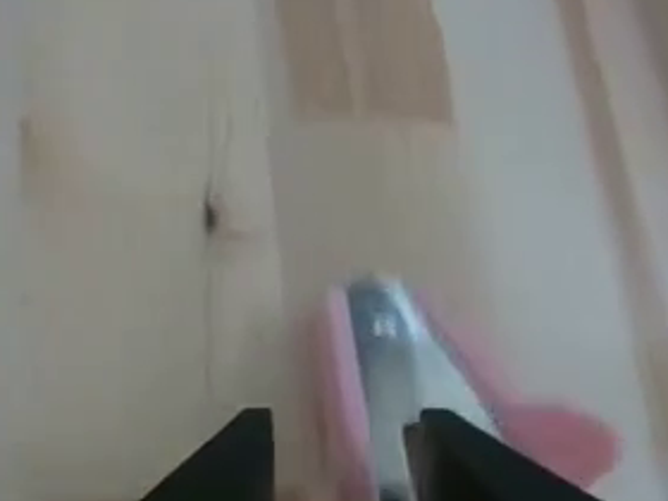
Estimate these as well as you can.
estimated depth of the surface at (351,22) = 173 millimetres
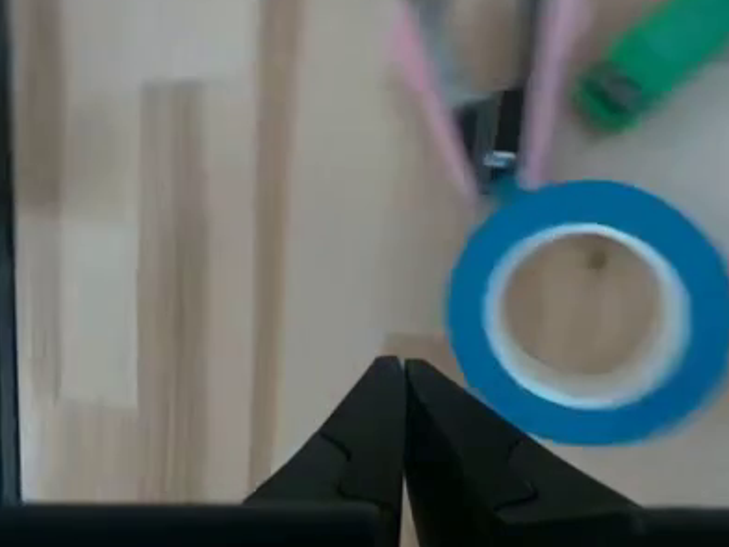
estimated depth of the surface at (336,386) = 183 millimetres
